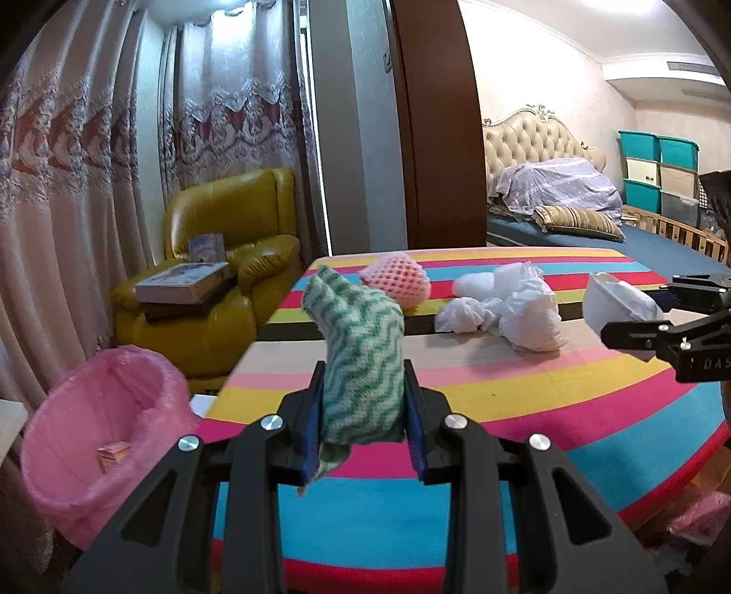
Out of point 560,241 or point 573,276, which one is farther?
point 560,241

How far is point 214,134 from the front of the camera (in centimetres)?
157.7

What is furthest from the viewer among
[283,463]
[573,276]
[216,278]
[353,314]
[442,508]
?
[216,278]

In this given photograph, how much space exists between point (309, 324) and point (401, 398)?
0.312 m

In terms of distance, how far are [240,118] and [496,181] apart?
1945mm

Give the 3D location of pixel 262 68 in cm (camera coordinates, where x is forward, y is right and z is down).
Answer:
(140.3, -74.6, -166.7)

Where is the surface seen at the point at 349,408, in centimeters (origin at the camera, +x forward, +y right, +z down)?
(8.3, -0.5, 3.3)

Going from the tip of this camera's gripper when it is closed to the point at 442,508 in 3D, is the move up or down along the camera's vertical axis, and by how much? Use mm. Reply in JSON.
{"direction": "down", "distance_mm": 102}

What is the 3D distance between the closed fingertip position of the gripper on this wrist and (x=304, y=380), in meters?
0.167

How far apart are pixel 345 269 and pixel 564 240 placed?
1.320m

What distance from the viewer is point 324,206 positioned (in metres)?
1.800

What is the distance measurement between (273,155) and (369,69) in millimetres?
960

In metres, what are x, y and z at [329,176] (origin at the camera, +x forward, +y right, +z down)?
(1.694, -0.238, -0.803)

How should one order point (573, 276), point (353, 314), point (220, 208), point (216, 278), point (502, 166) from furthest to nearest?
point (502, 166) → point (220, 208) → point (216, 278) → point (573, 276) → point (353, 314)

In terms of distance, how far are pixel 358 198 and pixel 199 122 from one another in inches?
54.31

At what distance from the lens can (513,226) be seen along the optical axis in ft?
5.276

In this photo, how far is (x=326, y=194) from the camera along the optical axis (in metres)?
1.742

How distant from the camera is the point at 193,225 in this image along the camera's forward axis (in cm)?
149.8

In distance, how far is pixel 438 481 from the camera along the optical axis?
2.44 inches

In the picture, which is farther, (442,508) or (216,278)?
(216,278)

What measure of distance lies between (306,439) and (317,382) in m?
0.027

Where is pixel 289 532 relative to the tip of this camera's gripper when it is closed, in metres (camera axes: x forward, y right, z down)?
(0.003, -0.050, 0.118)

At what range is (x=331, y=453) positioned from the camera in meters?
0.090

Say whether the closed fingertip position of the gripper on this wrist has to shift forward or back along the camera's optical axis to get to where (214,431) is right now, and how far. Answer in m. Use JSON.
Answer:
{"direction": "forward", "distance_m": 0.086}

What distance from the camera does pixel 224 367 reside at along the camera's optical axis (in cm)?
96.8

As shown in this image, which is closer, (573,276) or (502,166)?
(573,276)

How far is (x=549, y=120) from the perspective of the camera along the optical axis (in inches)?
73.76
